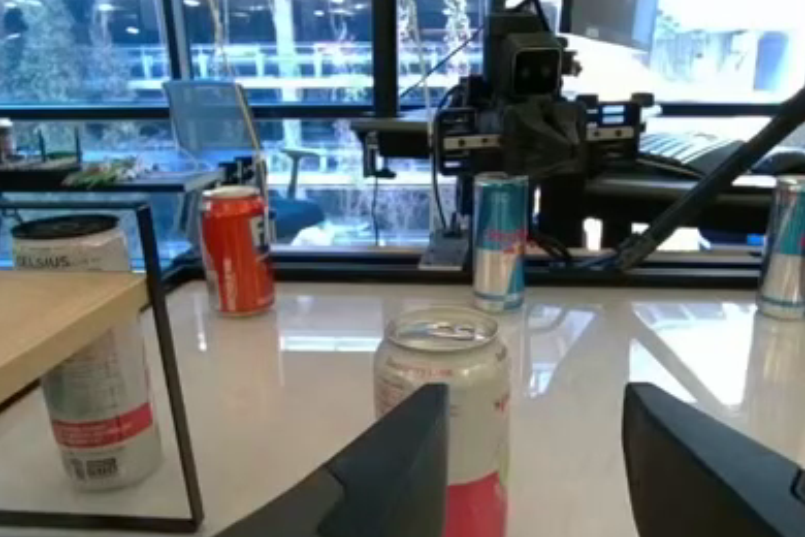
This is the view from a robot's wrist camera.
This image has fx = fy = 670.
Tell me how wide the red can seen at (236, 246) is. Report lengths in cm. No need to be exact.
6 centimeters
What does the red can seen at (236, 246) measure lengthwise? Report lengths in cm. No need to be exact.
13 centimeters
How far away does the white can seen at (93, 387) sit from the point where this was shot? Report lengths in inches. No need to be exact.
15 inches
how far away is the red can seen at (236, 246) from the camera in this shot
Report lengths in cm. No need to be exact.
63 centimeters
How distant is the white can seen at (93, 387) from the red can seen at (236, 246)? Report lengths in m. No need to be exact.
0.28 meters
